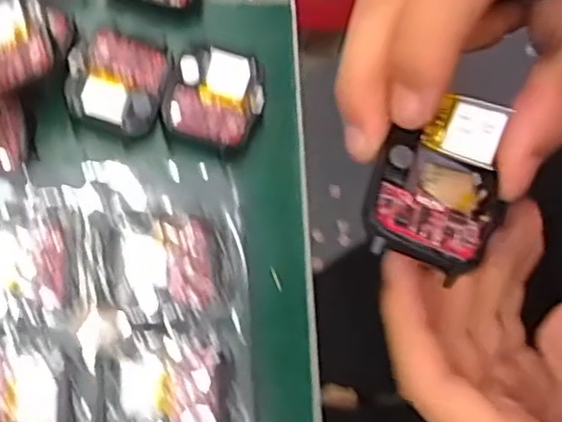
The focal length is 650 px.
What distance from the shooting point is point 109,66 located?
261mm

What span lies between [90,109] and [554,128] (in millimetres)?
166

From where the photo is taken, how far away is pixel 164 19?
10.90 inches

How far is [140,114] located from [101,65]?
0.027 meters

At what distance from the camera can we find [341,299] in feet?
1.403

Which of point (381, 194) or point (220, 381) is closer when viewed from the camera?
point (381, 194)

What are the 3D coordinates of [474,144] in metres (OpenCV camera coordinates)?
(0.056, -0.020, 0.199)

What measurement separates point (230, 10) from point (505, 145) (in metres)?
0.145

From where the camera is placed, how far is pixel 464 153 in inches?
7.84

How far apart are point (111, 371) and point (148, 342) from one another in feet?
0.055

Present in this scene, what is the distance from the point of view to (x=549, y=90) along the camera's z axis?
202mm

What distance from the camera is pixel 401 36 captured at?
17.3 centimetres

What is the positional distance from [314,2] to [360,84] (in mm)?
844

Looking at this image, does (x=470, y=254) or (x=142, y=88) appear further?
(x=142, y=88)

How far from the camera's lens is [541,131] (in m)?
0.200

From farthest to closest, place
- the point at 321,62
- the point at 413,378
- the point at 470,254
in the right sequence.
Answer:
the point at 321,62 > the point at 413,378 > the point at 470,254

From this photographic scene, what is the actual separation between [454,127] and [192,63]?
115 millimetres

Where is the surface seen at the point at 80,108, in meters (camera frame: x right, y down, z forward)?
(-0.082, -0.042, 0.255)

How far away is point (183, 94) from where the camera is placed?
26.4 centimetres

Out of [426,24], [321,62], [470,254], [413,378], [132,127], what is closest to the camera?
[426,24]

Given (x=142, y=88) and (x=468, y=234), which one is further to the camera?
(x=142, y=88)

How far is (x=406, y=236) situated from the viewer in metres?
0.188

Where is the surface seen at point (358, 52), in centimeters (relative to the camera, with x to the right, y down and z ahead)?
(2.2, -4.6, 19.1)
